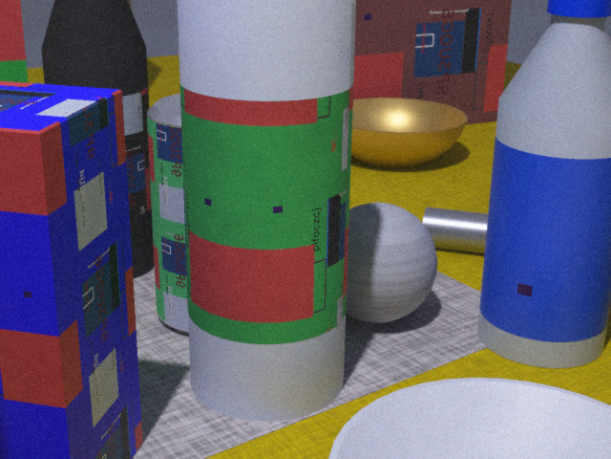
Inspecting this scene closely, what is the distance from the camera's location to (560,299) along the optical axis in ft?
1.505

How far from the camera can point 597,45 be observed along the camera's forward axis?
43.1 cm

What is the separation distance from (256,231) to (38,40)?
15.895 ft

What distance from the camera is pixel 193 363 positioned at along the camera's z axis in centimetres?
43.9

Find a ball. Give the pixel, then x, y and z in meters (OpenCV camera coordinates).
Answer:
(388, 263), at (0.043, 0.018, 0.480)

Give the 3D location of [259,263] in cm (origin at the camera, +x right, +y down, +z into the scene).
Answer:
(-2.0, 1.5, 39.5)

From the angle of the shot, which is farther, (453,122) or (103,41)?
(453,122)

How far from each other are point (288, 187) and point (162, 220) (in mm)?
119

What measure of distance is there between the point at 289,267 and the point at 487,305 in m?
0.139

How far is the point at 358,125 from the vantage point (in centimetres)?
84.6

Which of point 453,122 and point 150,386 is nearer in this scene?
point 150,386

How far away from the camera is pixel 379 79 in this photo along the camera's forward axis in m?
0.866

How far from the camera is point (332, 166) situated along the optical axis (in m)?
0.393

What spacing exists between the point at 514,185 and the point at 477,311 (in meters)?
0.106

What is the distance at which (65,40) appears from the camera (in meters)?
0.512

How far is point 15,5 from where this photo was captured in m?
0.719

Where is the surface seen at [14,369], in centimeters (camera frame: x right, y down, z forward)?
(-10.3, 5.0, 32.7)
